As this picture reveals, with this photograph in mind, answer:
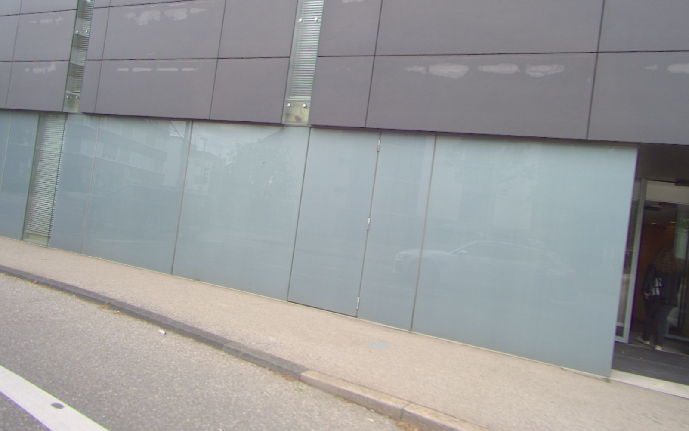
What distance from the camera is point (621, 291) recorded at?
16.5 feet

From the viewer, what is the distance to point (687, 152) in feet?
16.4

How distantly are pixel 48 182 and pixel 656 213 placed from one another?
13.9 meters

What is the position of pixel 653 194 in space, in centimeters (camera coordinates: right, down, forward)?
(561, -36, 752)

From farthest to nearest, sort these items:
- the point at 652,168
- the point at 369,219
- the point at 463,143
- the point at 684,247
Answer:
the point at 684,247, the point at 652,168, the point at 369,219, the point at 463,143

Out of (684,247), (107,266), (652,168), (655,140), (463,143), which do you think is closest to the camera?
(655,140)

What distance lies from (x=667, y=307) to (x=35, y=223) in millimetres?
12690

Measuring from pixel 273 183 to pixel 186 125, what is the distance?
2234 mm

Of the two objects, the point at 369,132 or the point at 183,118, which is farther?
the point at 183,118

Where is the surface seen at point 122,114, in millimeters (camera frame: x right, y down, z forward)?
(-4333, -1902, 8459)

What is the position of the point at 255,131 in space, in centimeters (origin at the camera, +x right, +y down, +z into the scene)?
(-152, -138, 733)

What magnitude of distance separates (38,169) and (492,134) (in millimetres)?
9812

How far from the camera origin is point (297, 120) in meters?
7.00

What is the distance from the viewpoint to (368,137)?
6.49 meters

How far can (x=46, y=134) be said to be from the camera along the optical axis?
32.1 feet

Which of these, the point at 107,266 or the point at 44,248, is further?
the point at 44,248

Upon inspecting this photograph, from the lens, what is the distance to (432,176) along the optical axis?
6.06 meters

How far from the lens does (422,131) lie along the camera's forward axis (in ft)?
19.7

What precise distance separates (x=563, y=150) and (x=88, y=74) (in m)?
9.08

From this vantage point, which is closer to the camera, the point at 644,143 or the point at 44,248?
the point at 644,143

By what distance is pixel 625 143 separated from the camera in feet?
16.7

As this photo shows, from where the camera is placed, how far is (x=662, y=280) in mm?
7015

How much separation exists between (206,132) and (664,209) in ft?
29.5
